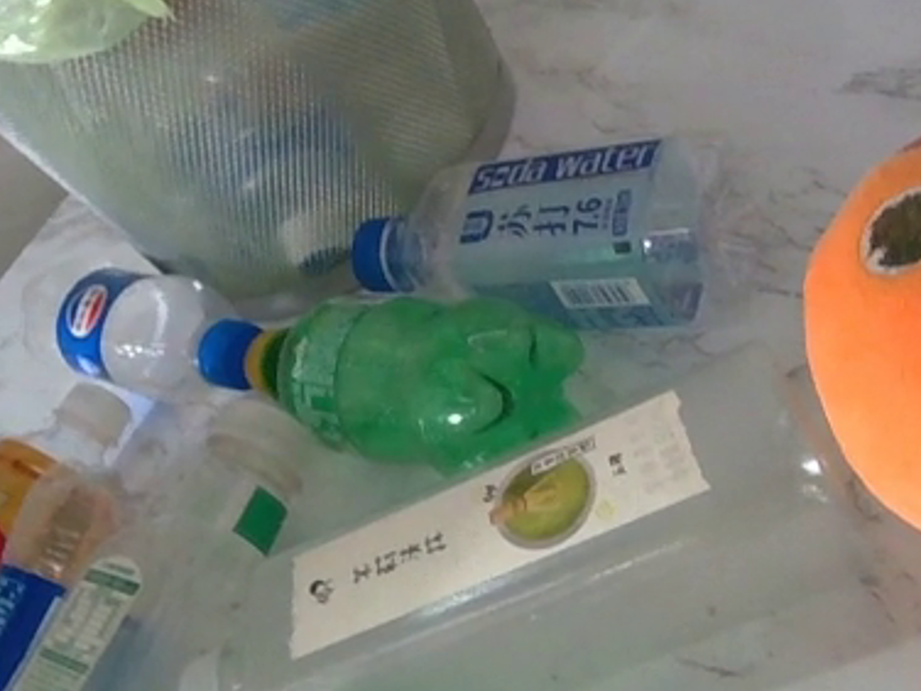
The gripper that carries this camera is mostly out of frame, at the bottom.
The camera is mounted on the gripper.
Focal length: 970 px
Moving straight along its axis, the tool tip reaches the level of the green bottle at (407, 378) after 0.203 m.
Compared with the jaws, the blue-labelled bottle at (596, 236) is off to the right.
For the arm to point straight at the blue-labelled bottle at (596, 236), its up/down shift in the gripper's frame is 0.046 m down.
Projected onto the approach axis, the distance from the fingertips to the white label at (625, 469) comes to 0.137 m.
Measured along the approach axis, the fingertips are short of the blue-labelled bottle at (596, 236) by 0.228 m.
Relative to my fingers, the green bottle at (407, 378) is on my left.
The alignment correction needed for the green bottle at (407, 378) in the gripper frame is 0.017 m left and 0.086 m down.
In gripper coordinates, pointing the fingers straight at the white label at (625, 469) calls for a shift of 0.042 m right and 0.074 m down.
